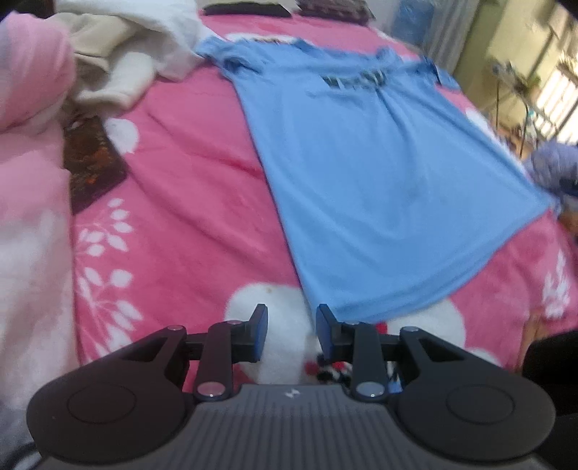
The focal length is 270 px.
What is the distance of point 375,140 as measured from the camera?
0.985 ft

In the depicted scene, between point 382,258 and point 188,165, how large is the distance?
0.652 feet

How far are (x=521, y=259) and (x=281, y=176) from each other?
31.5 cm

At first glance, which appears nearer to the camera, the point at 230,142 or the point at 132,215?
the point at 132,215

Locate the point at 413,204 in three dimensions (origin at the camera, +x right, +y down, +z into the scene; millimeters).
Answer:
(125, -44, 255)

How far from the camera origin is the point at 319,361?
0.176 meters

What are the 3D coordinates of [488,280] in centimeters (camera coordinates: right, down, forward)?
(21.0, 3.5, 23.1)

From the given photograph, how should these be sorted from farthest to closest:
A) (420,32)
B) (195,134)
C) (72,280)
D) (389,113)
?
(420,32) → (389,113) → (195,134) → (72,280)

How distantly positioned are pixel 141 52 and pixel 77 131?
16.1 centimetres

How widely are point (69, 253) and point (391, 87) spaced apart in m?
0.518

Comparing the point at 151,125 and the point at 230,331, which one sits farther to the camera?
the point at 151,125

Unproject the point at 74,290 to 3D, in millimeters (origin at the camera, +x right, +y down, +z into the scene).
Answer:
(-172, 34, 163)

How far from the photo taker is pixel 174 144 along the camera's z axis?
25.4 centimetres

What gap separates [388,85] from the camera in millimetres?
399

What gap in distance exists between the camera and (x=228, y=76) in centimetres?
32.9

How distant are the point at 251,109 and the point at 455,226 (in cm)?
26.9

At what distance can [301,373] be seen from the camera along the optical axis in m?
0.170

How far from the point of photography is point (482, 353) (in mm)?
192

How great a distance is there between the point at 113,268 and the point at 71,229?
7.3 centimetres

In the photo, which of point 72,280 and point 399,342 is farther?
point 72,280

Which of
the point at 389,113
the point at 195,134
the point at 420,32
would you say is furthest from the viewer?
the point at 420,32

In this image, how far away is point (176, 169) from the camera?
237 millimetres

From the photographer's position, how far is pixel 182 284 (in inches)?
7.28
